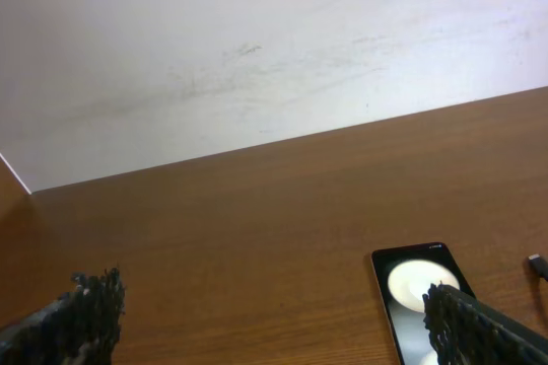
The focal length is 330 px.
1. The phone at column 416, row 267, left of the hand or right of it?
right
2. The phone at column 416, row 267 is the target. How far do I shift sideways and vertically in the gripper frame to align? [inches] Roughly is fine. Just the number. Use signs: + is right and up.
[5, -5]
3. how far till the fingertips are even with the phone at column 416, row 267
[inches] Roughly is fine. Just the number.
6
